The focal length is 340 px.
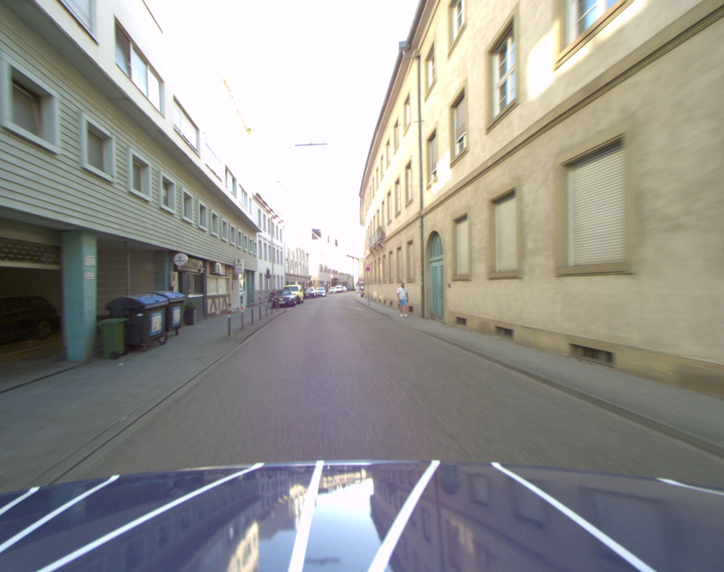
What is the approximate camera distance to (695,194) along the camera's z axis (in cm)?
502

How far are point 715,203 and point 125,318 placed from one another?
10732 millimetres

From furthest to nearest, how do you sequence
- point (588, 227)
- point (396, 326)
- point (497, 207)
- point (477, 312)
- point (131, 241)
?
point (396, 326), point (477, 312), point (497, 207), point (131, 241), point (588, 227)

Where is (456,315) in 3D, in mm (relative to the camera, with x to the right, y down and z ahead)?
(3295, 1077, 12881)

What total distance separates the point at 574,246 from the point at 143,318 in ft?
31.9

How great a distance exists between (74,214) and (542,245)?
9984mm

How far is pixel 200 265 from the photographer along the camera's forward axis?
15.0 metres

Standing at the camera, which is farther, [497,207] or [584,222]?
[497,207]

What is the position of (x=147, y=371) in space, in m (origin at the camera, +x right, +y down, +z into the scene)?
(-4.65, 1.83, 6.81)

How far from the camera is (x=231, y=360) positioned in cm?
794

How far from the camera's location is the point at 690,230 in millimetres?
5072

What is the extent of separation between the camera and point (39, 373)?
21.6ft

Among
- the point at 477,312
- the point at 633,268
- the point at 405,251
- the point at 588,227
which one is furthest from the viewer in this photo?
the point at 405,251

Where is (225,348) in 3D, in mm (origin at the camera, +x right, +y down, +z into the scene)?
(-3947, 1783, 9327)

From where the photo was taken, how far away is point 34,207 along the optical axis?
5.50 meters

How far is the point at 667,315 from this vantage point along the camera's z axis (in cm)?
536

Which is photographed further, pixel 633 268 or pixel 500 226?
pixel 500 226

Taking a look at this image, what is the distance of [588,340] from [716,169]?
311 cm

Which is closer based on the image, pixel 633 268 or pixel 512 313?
pixel 633 268

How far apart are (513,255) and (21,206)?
34.7ft

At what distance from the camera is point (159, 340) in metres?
8.75

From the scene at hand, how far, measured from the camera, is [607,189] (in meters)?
6.50

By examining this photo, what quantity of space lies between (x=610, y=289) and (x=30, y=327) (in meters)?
14.7
